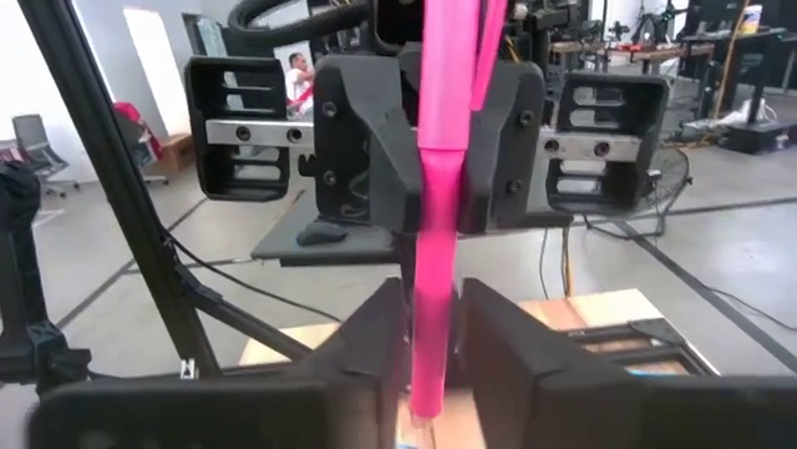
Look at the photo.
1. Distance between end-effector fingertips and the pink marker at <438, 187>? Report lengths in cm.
3
